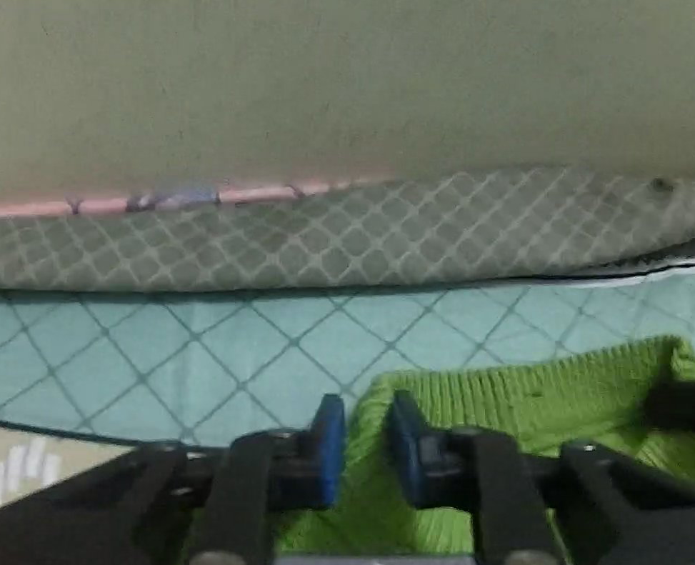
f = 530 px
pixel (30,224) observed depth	18.4 cm
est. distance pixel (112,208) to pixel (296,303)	8.9 cm
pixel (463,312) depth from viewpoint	19.8 cm
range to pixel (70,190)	22.2 cm
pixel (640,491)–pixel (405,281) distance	13.3 cm
